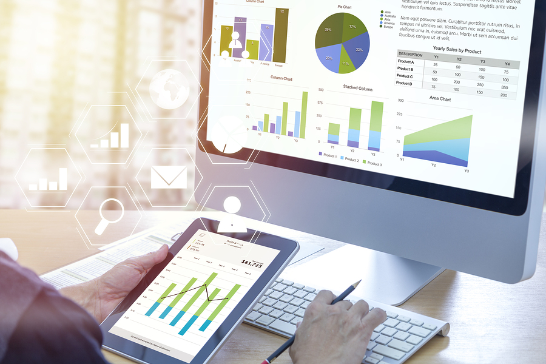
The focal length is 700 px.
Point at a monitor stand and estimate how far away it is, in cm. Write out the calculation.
Position in the image: (368, 269)
Edge pixels: (288, 268), (444, 269)
Apparent size = sqrt((444 - 288)**2 + (269 - 268)**2) = 156 px
True size ~ 21.0 cm
Distance = focal length * true size / apparent size = 700 * 21.0 / 156 = 94.2 cm
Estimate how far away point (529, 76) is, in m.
0.755
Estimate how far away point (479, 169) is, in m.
0.788
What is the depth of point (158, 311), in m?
0.777
